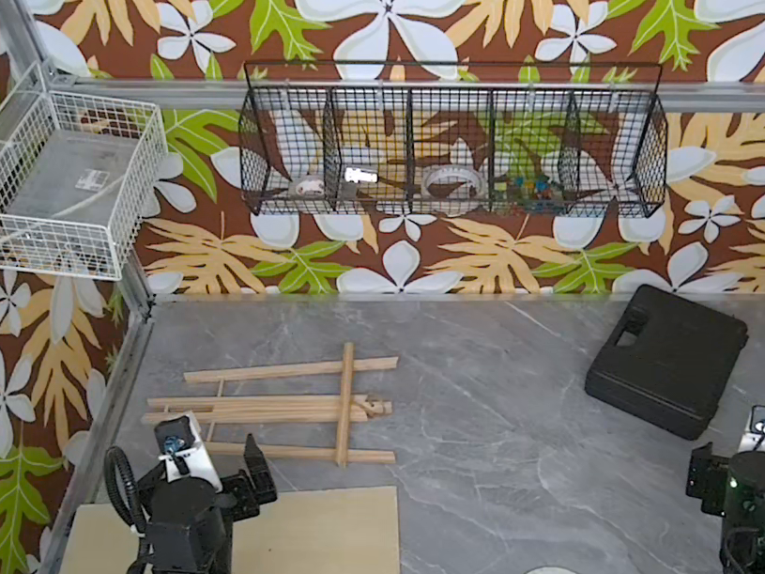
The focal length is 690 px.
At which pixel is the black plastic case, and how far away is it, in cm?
(669, 351), 110.7 cm
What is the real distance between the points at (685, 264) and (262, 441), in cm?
78.5
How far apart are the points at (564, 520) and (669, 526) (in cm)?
14.5
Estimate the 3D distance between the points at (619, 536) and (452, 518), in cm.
23.1
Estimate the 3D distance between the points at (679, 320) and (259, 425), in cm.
69.9
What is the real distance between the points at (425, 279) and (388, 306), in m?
0.085
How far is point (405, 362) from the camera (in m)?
1.140
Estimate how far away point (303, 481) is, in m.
1.001
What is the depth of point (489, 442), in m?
1.047
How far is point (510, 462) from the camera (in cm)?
102.6
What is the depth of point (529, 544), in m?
0.944
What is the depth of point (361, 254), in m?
1.201
